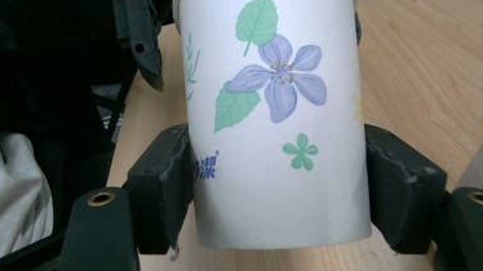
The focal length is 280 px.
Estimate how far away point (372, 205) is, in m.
0.085
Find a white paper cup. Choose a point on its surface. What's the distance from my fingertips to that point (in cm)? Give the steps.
Where the fingertips would meet: pixel (271, 150), depth: about 11.2 cm
White paper cup: pixel (266, 23), depth: about 7.4 cm
Ahead = object depth - fingertip depth = 7.4 - 11.2 = -3.8 cm
Right of the fingertips: about -0.4 cm
Down from the fingertips: about -3.6 cm
Total distance = sqrt(ahead^2 + right^2 + down^2) = sqrt((-3.8)^2 + (-0.4)^2 + (-3.6)^2) = 5.2 cm
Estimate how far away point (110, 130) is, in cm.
43.2
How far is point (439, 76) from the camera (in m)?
0.278
